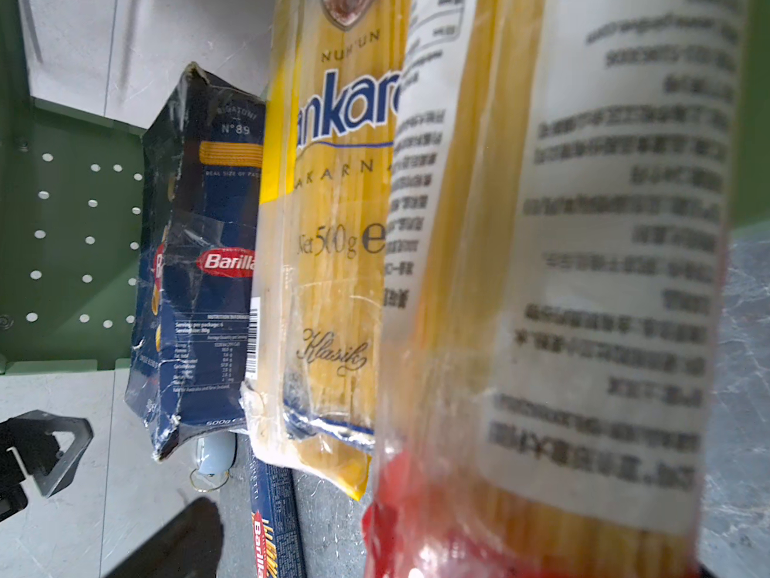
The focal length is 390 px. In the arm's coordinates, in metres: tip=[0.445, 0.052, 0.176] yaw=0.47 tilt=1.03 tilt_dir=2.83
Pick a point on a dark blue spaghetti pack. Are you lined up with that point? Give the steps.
Dark blue spaghetti pack: pixel (196, 324)
Where the gripper would land, going straight down: (654, 436)
Gap right in the picture ≈ -0.154 m
Gap up in the picture ≈ 0.055 m
Picture right, in the arm's axes = (cos(yaw), sin(yaw)) = (cos(0.47), sin(0.47)) = (0.892, 0.453)
Picture up, in the arm's axes = (-sin(yaw), cos(yaw)) = (-0.453, 0.892)
Move = gap right · picture right + gap up · picture up = -0.154 · (0.892, 0.453) + 0.055 · (-0.453, 0.892) = (-0.162, -0.021) m
Target = tip + move = (0.445, 0.052) + (-0.162, -0.021) = (0.283, 0.031) m
Distance to move = √((-0.162)² + (-0.021)²) = 0.163 m
Lined up (within 0.02 m)? 0.163 ≥ 0.02, so no
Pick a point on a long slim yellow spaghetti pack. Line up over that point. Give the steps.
Long slim yellow spaghetti pack: pixel (571, 87)
Where the gripper would land, going straight down: (654, 436)
Gap right in the picture ≈ 0.050 m (measured in the arm's xy plane; from this camera angle, the point appears left of the landing spot)
Gap up in the picture ≈ 0.077 m
Picture right, in the arm's axes = (cos(yaw), sin(yaw)) = (cos(0.47), sin(0.47)) = (0.892, 0.453)
Picture up, in the arm's axes = (-sin(yaw), cos(yaw)) = (-0.453, 0.892)
Move = gap right · picture right + gap up · picture up = 0.050 · (0.892, 0.453) + 0.077 · (-0.453, 0.892) = (0.010, 0.091) m
Target = tip + move = (0.445, 0.052) + (0.010, 0.091) = (0.455, 0.143) m
Distance to move = √(0.010² + 0.091²) = 0.092 m
Lined up before moving (within 0.02 m)? 0.092 ≥ 0.02, so no
